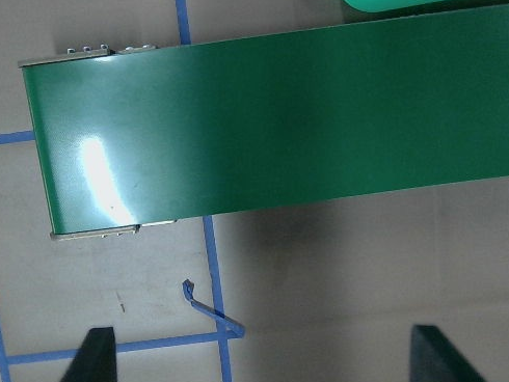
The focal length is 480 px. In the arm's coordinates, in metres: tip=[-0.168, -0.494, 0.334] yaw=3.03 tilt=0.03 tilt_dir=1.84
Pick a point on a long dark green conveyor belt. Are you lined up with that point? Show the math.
Long dark green conveyor belt: at (309, 121)
Spot straight below the gripper: (239, 184)
Gap right in the picture ≈ 0.060 m
Gap up in the picture ≈ 0.054 m
Picture right, in the arm's axes = (cos(yaw), sin(yaw)) = (cos(3.03), sin(3.03)) = (-0.994, 0.111)
Picture up, in the arm's axes = (-sin(yaw), cos(yaw)) = (-0.111, -0.994)
Move = gap right × picture right + gap up × picture up = 0.060 × (-0.994, 0.111) + 0.054 × (-0.111, -0.994) = (-0.066, -0.047) m
Target = tip + move = (-0.168, -0.494) + (-0.066, -0.047) = (-0.234, -0.541) m
Length of the move = √((-0.066)² + (-0.047)²) = 0.081 m
Lined up (within 0.02 m)? 0.081 ≥ 0.02, so no
